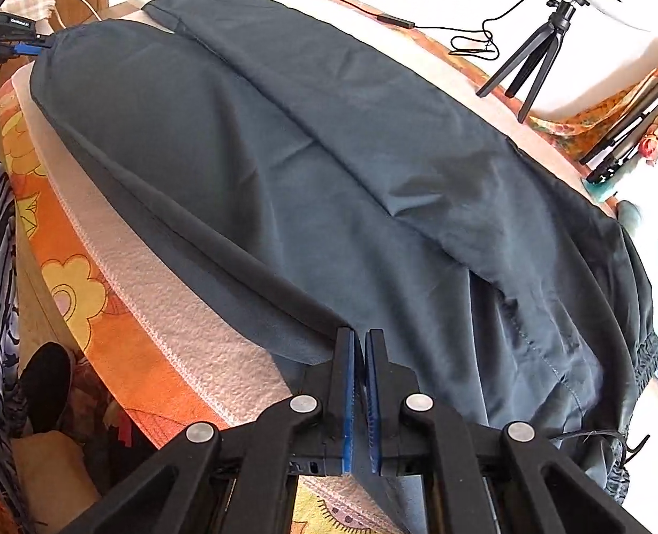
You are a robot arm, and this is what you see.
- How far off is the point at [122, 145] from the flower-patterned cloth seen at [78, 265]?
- 11.0 centimeters
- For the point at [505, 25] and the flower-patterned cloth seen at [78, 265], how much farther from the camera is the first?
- 20.8 centimeters
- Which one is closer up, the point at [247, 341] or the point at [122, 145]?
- the point at [247, 341]
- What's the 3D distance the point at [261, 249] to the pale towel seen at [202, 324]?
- 6.1 centimeters
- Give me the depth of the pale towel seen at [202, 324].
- 18.0 centimeters
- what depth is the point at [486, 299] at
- 22.0 centimeters
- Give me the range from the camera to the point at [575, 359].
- 20.4 centimeters
